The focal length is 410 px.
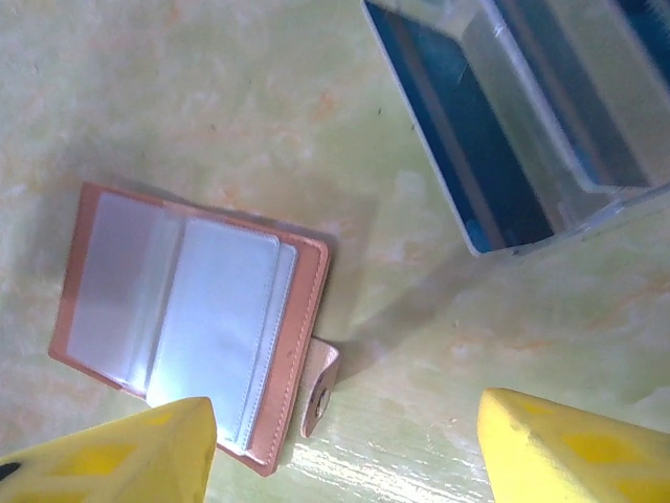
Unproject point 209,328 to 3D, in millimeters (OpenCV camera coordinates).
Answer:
(-61, 36, 193)

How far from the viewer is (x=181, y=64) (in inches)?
8.88

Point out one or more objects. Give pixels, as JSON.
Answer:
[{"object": "clear plastic tray", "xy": [544, 126]}]

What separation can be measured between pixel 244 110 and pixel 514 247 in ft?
0.48

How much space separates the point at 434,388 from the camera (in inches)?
6.06

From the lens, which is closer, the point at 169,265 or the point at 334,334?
the point at 334,334

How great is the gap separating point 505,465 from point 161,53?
257 mm

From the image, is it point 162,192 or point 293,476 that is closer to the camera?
point 293,476

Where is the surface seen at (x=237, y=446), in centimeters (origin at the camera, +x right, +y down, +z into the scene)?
(-4.5, 8.7, 18.2)

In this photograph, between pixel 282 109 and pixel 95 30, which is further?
pixel 95 30

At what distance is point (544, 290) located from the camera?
14.0 centimetres

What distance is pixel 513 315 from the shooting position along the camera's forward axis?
0.472 ft

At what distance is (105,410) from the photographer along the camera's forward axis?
232 millimetres

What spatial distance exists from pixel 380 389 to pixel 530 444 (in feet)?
0.32

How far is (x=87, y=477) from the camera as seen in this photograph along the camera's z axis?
0.06 meters

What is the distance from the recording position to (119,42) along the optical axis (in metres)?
0.25

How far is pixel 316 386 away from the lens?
166mm

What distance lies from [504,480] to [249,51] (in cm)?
20.7
